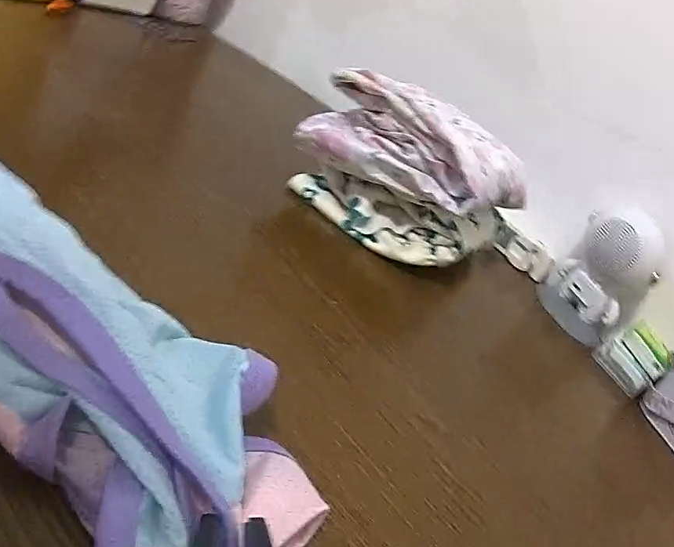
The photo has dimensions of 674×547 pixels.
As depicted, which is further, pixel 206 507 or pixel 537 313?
pixel 537 313

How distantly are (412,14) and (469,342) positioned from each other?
1.477 ft

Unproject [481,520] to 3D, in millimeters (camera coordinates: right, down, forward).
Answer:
(70, 110, 248)

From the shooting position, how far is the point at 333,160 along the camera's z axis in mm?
411

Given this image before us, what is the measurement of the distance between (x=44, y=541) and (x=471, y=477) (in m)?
0.200

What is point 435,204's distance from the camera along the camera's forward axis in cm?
40.3

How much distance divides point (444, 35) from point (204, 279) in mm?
490

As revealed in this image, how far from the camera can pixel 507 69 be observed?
0.601 meters

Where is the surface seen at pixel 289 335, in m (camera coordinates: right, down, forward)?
(-0.023, 0.030, 0.286)

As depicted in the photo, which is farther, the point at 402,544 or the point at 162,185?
the point at 162,185

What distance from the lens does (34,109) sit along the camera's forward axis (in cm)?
36.2

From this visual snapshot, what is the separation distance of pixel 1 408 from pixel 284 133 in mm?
432

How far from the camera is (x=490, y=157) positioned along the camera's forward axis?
0.408m

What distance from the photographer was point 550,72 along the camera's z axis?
1.877 feet

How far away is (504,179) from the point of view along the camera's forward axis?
41.4 centimetres

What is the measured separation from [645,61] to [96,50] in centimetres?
54.1

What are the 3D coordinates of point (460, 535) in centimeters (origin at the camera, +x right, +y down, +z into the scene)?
(5.7, 11.1, 23.4)

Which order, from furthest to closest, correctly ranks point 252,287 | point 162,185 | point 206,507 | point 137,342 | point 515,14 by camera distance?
point 515,14, point 162,185, point 252,287, point 137,342, point 206,507

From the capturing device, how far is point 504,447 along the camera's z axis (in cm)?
30.5

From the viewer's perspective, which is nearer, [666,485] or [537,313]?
[666,485]

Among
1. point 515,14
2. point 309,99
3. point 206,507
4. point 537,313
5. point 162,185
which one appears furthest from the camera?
point 309,99

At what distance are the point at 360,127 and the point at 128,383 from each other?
0.972 feet

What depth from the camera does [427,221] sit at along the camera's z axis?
16.27 inches
